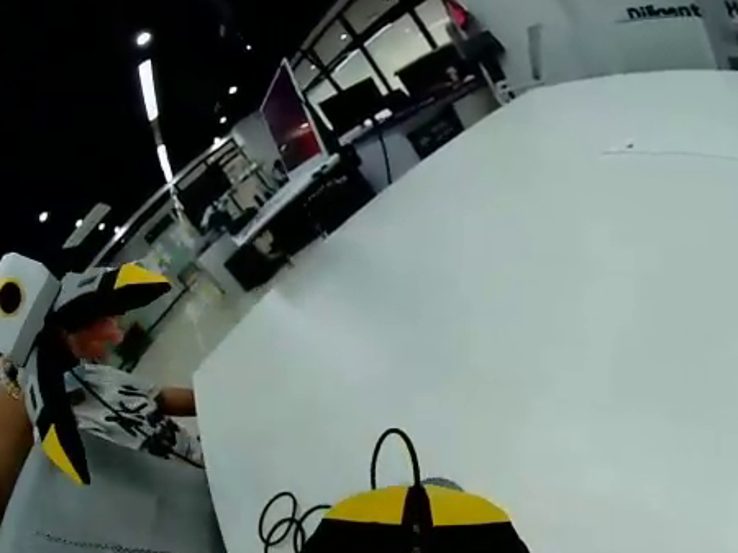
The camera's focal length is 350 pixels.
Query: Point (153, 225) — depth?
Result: 4829 millimetres.
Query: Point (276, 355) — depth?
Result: 402 millimetres.
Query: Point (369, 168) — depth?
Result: 2132 millimetres.
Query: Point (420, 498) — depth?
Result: 89 millimetres.
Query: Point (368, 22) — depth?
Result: 3165 millimetres.
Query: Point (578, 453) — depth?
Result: 129 millimetres.
